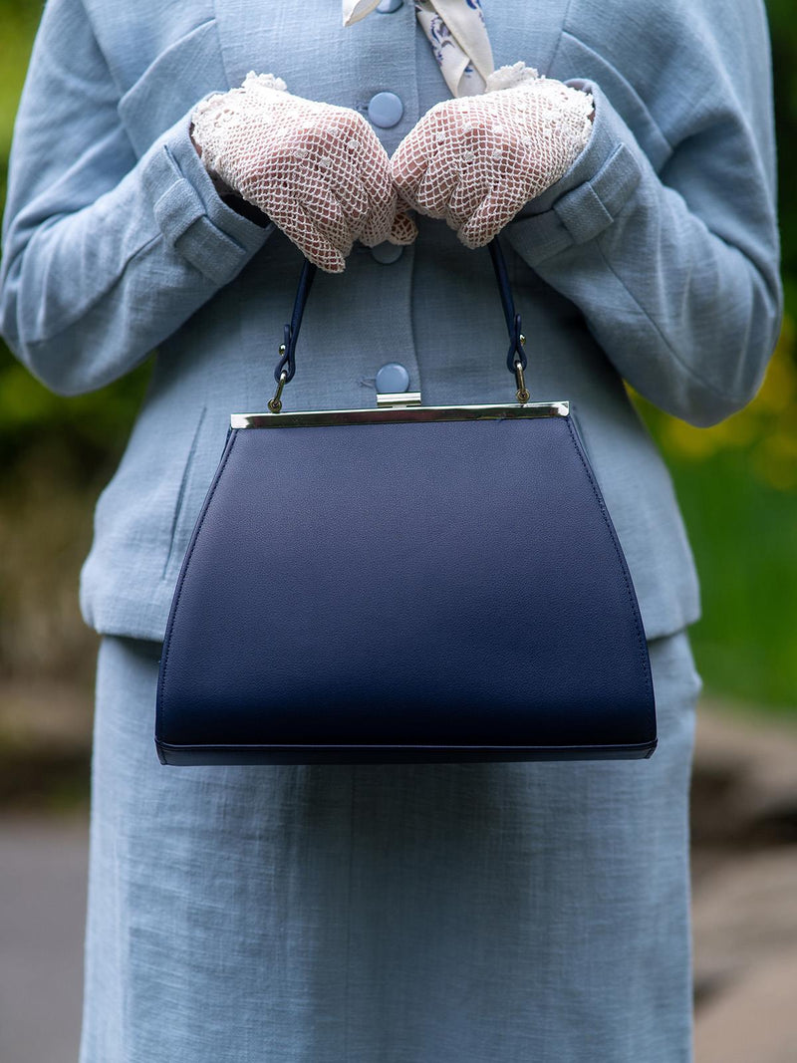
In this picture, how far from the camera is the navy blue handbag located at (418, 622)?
100.4 cm.
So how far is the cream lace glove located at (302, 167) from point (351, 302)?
11.2 cm.
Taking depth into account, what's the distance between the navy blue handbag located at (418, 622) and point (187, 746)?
13.1 cm.
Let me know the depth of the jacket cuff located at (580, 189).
108.5 cm.
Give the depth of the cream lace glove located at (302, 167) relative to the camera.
103.4 cm.
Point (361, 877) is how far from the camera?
114.9 cm.
